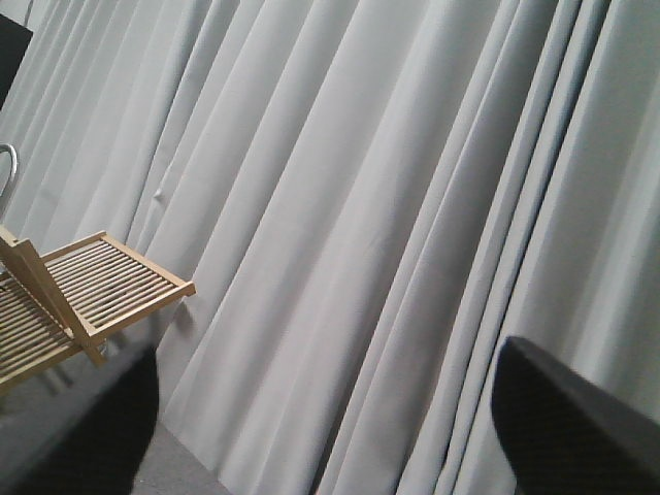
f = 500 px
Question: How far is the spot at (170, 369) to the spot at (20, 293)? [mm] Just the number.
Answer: 348

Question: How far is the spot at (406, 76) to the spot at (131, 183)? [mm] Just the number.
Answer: 754

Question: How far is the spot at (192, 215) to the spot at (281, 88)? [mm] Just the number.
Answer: 325

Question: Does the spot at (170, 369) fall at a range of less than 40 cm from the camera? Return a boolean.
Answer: false

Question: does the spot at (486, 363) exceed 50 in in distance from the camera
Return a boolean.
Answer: false

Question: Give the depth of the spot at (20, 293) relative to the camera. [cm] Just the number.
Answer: 103.3

